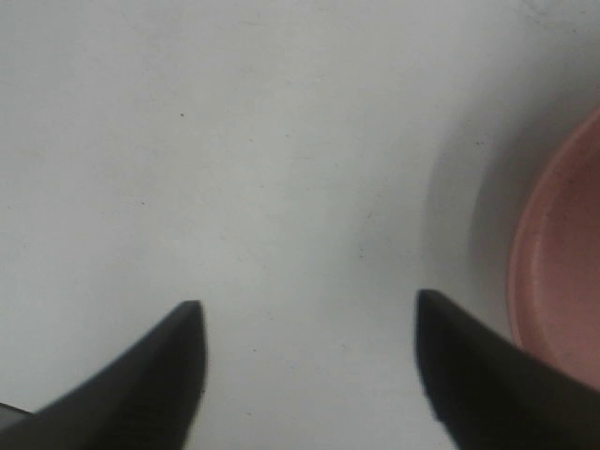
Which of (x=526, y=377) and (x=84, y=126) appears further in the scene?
(x=84, y=126)

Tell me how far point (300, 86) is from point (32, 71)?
0.145 meters

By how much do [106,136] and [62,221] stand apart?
0.174 ft

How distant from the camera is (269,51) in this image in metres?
0.237

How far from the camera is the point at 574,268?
22.2cm

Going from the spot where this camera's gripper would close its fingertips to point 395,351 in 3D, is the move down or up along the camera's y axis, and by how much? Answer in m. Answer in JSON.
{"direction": "down", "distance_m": 0.042}

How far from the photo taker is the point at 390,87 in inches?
9.11

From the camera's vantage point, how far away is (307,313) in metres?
0.245

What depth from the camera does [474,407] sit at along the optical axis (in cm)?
8.7

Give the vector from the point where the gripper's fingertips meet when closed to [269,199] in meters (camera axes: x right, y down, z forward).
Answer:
(-0.016, -0.036, 0.122)

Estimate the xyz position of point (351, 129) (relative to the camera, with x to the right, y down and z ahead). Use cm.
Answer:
(2.5, -3.9, 23.5)

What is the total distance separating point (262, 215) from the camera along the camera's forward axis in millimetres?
244

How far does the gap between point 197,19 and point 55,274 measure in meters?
0.157

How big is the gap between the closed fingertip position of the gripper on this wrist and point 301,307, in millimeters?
126

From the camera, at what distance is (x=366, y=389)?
0.802ft

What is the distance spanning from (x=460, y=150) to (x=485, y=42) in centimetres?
5.2

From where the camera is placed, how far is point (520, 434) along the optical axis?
0.072 meters

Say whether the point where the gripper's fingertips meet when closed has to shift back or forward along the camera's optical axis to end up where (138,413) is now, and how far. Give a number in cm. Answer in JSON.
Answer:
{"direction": "back", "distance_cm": 3.1}

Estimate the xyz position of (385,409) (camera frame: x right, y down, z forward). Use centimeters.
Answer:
(4.4, 10.4, 24.4)

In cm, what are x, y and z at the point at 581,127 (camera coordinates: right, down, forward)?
(13.0, -3.7, 21.9)

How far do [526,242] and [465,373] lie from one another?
0.152 metres

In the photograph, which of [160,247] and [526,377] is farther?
[160,247]

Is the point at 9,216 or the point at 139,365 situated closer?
the point at 139,365

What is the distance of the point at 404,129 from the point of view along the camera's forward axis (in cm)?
23.2

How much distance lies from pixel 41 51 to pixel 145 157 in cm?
7.9
